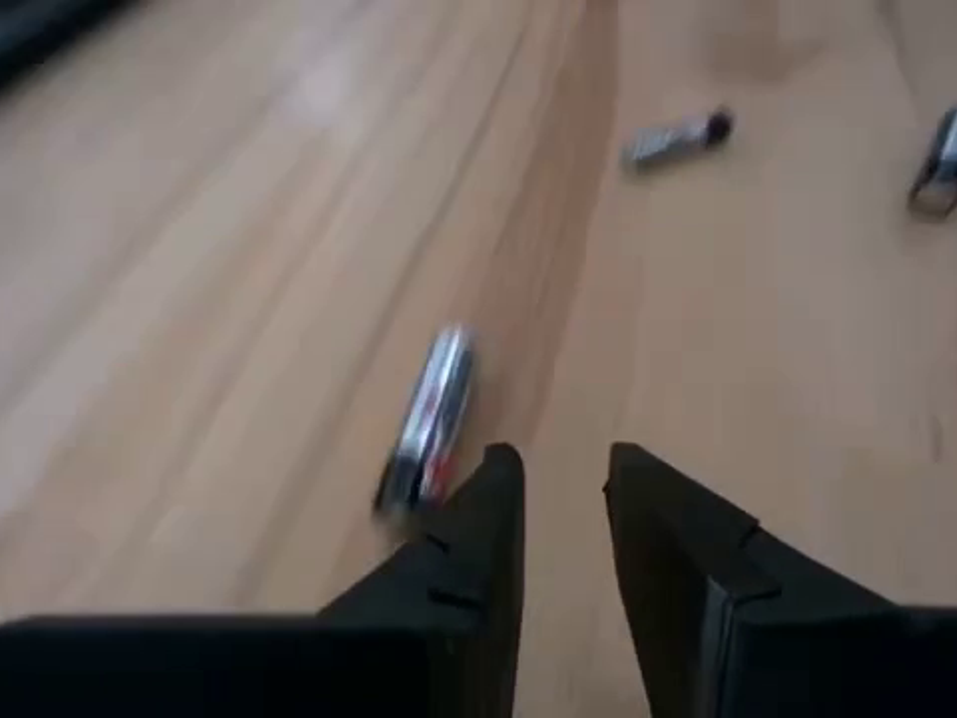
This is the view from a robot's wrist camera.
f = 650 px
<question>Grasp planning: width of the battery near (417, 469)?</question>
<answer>1.4 cm</answer>
